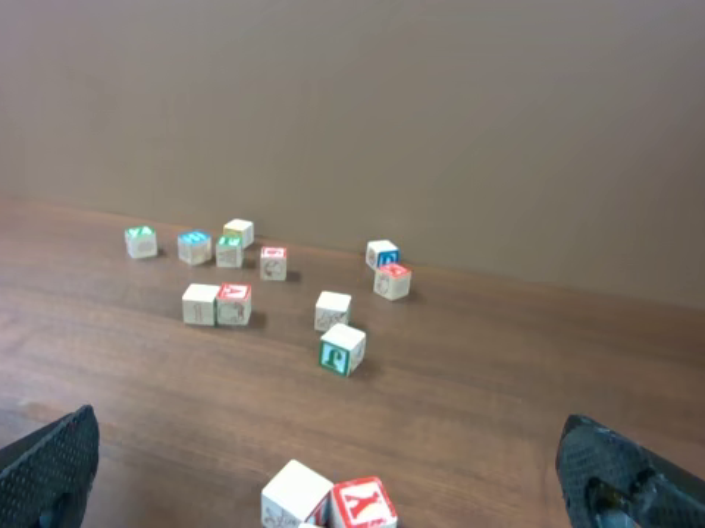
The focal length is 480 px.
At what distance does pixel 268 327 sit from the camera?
1.521ft

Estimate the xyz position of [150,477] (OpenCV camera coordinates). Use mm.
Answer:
(-130, 137, 298)

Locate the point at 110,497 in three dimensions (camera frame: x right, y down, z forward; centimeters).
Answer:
(-14.7, 14.3, 28.1)

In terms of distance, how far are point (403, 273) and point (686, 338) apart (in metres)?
0.31

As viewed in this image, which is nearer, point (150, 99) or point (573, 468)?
point (573, 468)

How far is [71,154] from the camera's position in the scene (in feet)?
2.24

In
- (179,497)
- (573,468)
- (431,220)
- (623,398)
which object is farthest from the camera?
(431,220)

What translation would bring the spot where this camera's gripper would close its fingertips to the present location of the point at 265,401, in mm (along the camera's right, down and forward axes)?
(-64, 73, 276)

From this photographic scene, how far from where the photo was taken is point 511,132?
549mm

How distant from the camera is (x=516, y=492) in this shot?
12.47 inches

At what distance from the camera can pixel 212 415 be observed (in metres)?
0.35

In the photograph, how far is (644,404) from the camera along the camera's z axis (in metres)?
0.41

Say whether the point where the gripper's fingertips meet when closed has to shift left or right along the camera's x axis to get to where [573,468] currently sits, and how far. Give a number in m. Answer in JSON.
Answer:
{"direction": "right", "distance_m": 0.047}

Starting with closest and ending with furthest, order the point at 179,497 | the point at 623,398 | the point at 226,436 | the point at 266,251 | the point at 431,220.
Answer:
the point at 179,497, the point at 226,436, the point at 623,398, the point at 266,251, the point at 431,220

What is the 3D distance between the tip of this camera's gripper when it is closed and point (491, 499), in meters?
0.26

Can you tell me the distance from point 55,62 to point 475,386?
2.210 ft

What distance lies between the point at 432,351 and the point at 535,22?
0.35 m

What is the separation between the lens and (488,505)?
30.5 cm

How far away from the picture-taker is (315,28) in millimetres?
544

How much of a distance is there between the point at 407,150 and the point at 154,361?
37.0 centimetres

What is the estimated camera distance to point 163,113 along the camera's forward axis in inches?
24.62

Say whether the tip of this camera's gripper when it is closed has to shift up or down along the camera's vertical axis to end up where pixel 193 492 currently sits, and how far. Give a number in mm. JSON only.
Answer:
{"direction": "down", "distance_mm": 108}

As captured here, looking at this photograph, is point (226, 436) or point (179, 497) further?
point (226, 436)

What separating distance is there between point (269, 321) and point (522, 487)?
265 mm

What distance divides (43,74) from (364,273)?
52.8 cm

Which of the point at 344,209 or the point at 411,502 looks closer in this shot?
the point at 411,502

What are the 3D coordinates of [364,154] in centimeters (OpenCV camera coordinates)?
(1.5, -13.6, 59.3)
